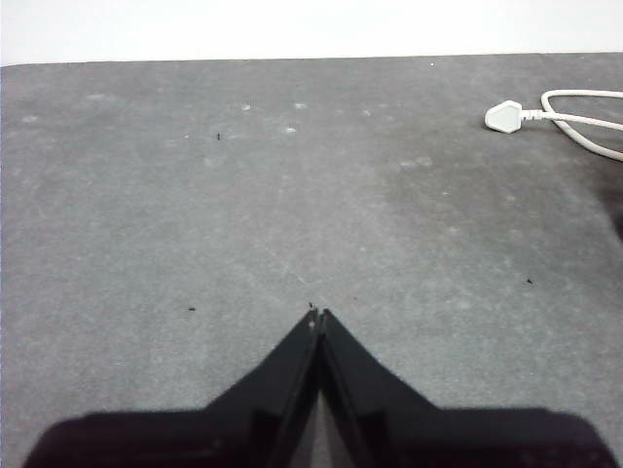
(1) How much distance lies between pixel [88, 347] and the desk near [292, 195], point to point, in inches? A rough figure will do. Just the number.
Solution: 7
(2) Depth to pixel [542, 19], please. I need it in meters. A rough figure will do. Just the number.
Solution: 0.69
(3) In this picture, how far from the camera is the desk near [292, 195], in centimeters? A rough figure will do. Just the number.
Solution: 37
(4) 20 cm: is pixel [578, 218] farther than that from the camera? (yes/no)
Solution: Yes.
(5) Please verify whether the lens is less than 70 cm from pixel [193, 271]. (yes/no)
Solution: Yes.
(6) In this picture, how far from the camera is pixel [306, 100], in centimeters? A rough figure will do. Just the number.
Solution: 54
